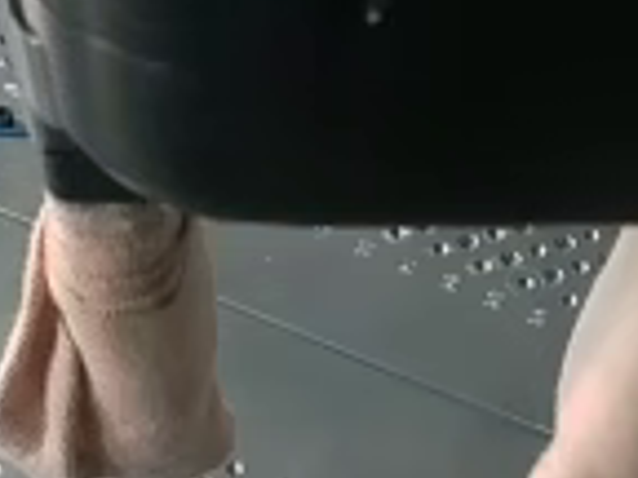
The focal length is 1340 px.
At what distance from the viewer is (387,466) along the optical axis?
517mm

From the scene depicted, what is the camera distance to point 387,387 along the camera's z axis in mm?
539

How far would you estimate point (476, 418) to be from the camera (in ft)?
1.761

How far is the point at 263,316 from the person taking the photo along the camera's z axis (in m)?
0.551

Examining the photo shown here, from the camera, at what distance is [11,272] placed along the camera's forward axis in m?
0.546

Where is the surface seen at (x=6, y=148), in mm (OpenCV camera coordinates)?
(-134, -39, 585)

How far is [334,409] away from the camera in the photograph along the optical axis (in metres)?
0.529

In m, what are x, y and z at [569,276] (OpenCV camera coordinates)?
(0.110, 0.017, 0.590)

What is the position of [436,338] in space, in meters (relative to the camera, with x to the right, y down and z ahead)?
(0.049, 0.041, 0.557)

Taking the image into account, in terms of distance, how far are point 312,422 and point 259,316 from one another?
53mm

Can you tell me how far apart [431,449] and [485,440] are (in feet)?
0.074

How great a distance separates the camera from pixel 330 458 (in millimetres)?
515

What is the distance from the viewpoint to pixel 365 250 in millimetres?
581

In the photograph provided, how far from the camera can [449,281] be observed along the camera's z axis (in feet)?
1.895
